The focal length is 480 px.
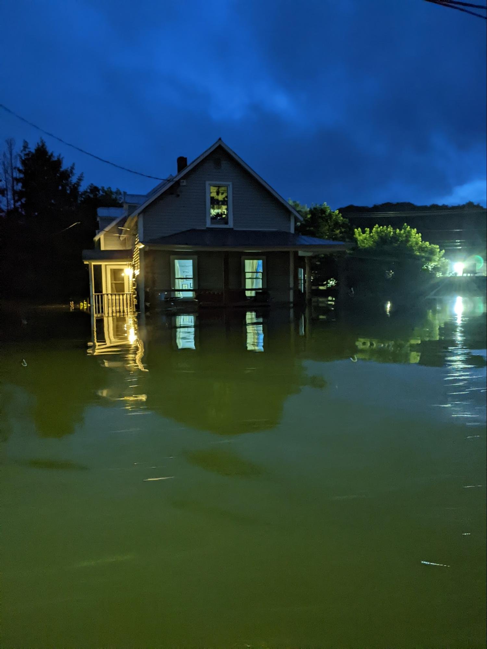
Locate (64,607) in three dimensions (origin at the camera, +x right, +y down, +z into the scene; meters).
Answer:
(-0.93, 1.46, 2.47)

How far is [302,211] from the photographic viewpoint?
110 ft

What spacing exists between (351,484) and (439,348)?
18.5ft

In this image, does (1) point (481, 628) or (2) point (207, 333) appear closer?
(1) point (481, 628)

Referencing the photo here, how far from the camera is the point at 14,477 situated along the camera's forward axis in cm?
366

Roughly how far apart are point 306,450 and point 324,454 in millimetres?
164

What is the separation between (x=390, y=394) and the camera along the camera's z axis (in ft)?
18.7

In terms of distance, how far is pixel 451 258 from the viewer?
33.0 meters

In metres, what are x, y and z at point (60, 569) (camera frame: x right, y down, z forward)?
(-1.04, 1.40, 2.73)

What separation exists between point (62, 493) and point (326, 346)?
248 inches

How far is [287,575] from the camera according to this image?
109 inches

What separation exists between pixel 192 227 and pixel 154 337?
892 cm

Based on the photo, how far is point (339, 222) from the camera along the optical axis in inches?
1156

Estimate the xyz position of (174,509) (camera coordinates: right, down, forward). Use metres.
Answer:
(-0.47, 1.28, 3.30)

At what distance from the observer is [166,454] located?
4.07m

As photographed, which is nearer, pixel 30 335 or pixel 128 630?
pixel 128 630

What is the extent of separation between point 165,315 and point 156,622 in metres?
14.6

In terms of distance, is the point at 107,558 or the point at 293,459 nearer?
the point at 107,558

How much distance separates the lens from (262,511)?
10.9ft

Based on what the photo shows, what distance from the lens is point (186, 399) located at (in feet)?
18.0

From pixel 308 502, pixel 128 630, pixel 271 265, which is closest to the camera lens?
pixel 128 630

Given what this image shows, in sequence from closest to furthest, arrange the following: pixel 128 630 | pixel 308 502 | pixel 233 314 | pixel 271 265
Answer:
pixel 128 630 < pixel 308 502 < pixel 233 314 < pixel 271 265

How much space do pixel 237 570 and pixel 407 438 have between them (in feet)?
7.59
